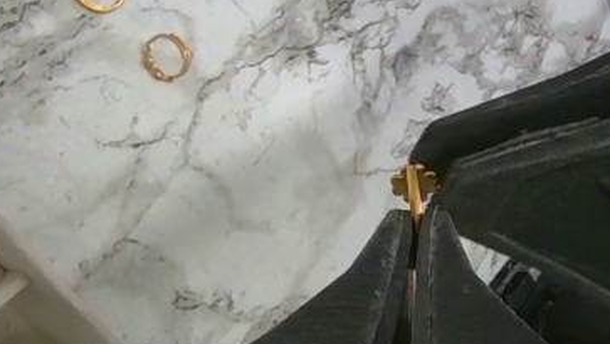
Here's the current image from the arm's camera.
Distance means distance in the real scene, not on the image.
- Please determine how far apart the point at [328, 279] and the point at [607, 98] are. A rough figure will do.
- Roughly 233 mm.
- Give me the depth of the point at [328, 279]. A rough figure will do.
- Roughly 374 mm.
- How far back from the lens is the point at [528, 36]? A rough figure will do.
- Roughly 519 mm.
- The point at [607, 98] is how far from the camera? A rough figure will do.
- Roughly 160 mm.
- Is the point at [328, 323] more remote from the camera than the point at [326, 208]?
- No.
